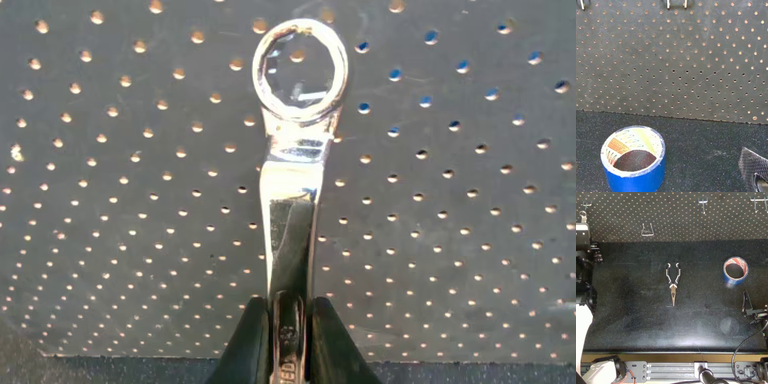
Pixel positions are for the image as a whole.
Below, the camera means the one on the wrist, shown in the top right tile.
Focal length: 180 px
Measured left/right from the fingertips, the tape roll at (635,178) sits 2.8 cm left.
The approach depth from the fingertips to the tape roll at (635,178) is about 6.0 cm.
